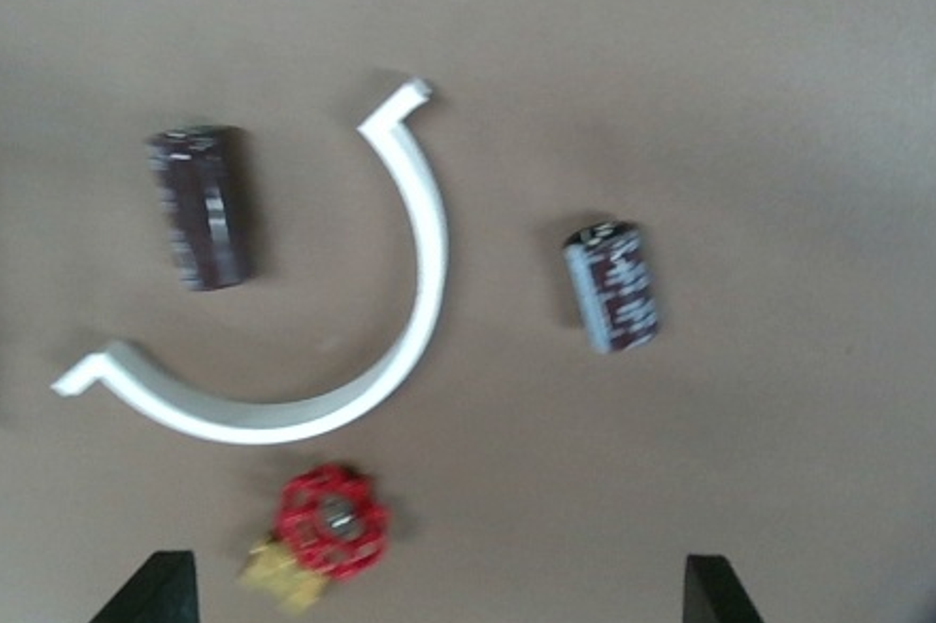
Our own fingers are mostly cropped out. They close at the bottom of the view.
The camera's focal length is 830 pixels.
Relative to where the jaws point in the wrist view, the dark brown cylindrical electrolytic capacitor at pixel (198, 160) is 9.7 cm up.
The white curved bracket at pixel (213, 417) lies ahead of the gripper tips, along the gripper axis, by 19.3 cm.
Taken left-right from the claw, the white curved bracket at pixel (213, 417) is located 11.1 cm left.
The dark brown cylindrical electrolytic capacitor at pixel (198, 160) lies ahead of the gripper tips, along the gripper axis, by 15.8 cm.
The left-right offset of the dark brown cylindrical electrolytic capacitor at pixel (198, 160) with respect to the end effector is 10.2 cm left.
